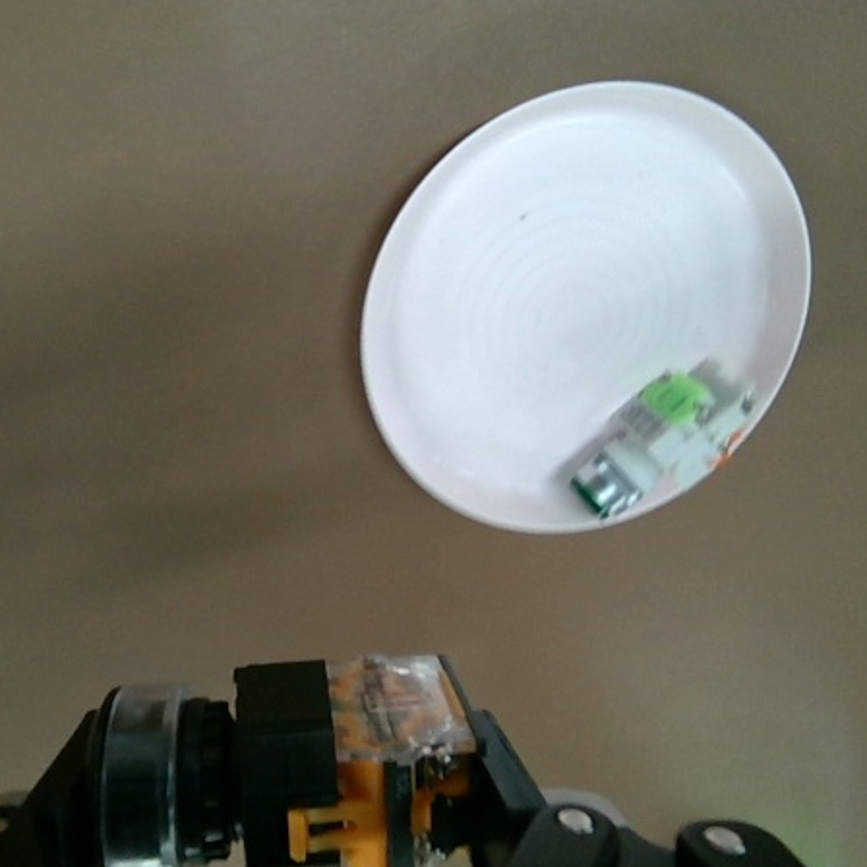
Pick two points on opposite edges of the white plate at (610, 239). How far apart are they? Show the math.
Actual size ≈ 18.5 cm
Opposite edges: (403, 463), (767, 145)
Apparent size = sqrt((767 - 403)^2 + (463 - 145)^2) = 483 px
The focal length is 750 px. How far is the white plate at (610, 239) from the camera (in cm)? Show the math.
Depth = focal length * actual size / apparent size = 750 * 18.5 / 483 = 28.7 cm
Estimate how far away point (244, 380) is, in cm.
32.1
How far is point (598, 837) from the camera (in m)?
0.107
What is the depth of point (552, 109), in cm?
27.6
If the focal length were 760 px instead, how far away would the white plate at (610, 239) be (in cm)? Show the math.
Depth = focal length * actual size / apparent size = 760 * 18.5 / 483 = 29.1 cm
